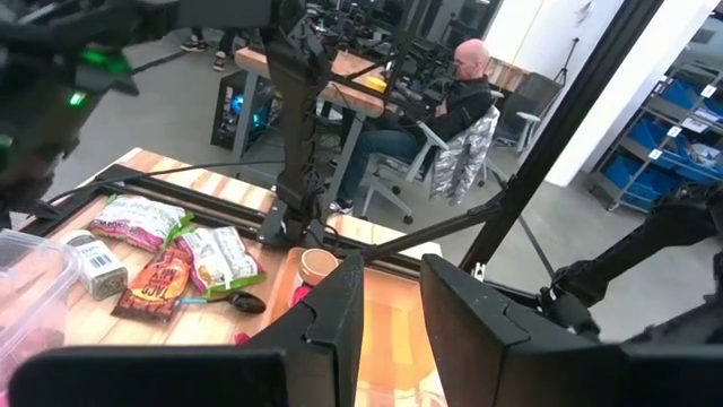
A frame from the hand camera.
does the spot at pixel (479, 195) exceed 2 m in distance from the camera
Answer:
Yes
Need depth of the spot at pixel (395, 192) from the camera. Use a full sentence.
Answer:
The spot at pixel (395, 192) is at a depth of 2.91 m.
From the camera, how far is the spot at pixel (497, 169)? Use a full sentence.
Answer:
The z-distance from the camera to the spot at pixel (497, 169) is 4.03 m.
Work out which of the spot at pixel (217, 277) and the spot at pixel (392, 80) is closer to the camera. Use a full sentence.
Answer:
Of the spot at pixel (217, 277) and the spot at pixel (392, 80), the lower depth value goes to the spot at pixel (217, 277).
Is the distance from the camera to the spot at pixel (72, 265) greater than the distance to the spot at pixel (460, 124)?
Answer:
No
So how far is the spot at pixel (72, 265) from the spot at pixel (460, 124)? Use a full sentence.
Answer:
distance from the spot at pixel (72, 265) to the spot at pixel (460, 124) is roughly 1.81 m
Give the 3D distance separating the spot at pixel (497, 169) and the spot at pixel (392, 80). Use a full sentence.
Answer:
Between the spot at pixel (497, 169) and the spot at pixel (392, 80), the distance is 2.35 m.
